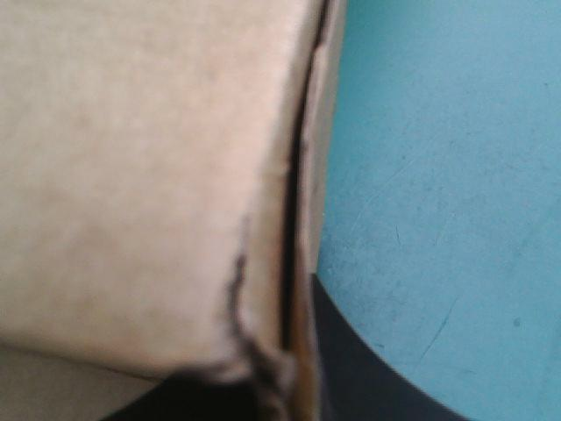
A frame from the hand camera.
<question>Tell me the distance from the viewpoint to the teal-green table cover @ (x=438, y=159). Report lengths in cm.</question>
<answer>29 cm</answer>
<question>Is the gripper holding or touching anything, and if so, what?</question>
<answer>Can't tell; no contact is clearly visible</answer>
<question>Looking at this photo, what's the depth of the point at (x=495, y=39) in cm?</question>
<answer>33 cm</answer>
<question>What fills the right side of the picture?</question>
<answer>A scratched blue-green surface</answer>
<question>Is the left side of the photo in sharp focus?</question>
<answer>No, it's blurry</answer>
